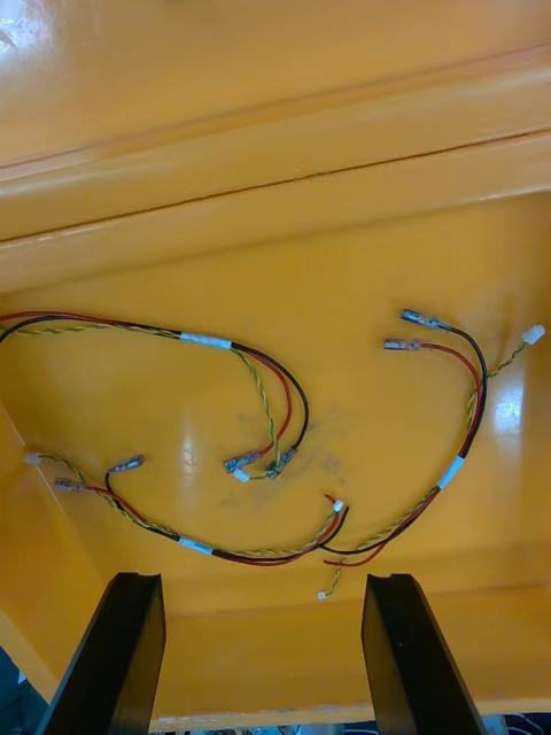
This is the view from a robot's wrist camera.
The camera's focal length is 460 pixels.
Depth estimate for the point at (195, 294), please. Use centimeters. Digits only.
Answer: 20.5
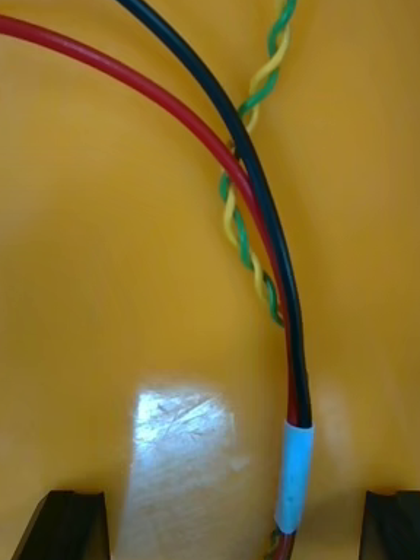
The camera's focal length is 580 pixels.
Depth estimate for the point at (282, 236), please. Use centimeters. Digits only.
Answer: 7.3
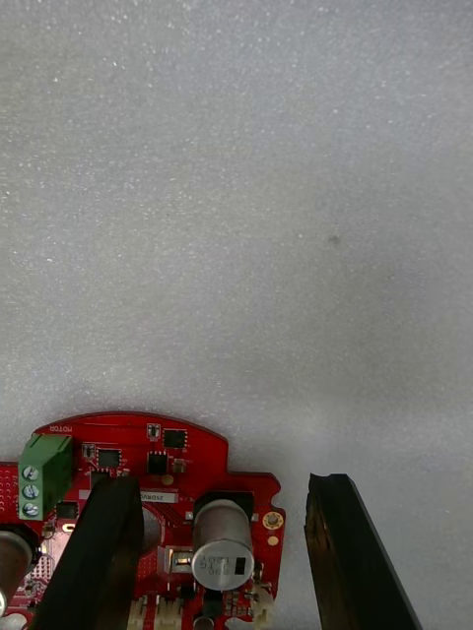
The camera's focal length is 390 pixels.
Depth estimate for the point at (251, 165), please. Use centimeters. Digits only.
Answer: 8.9
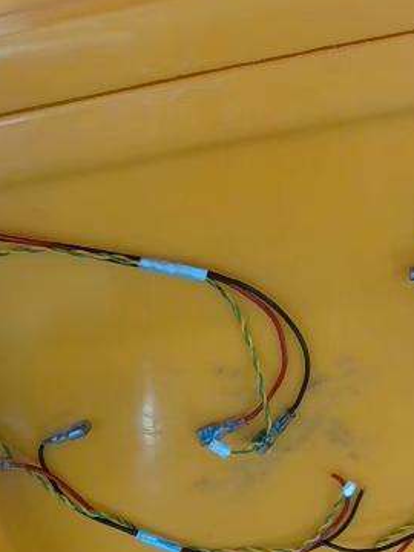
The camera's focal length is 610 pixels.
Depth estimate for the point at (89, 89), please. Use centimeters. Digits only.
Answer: 13.1
